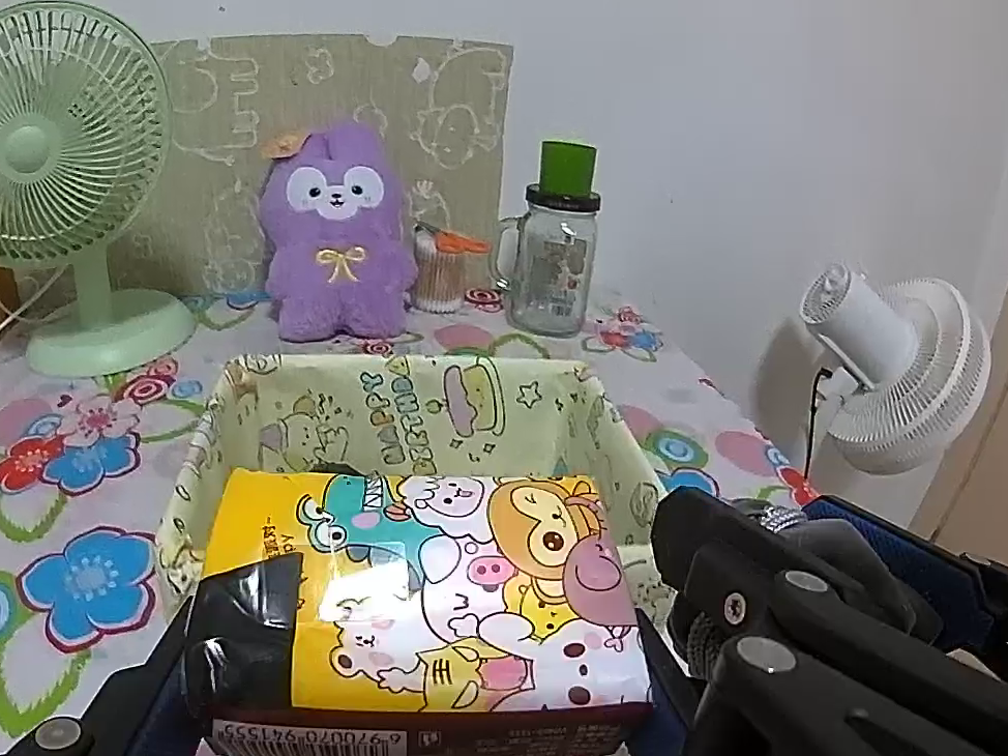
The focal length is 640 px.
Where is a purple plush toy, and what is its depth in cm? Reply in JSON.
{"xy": [332, 202], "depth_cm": 54.8}
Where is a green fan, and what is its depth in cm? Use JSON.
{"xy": [39, 132], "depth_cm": 35.1}
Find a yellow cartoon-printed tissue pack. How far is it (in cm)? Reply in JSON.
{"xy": [366, 617], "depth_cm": 9.5}
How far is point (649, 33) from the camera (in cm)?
57.3
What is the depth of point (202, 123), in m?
0.572
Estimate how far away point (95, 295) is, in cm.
52.9
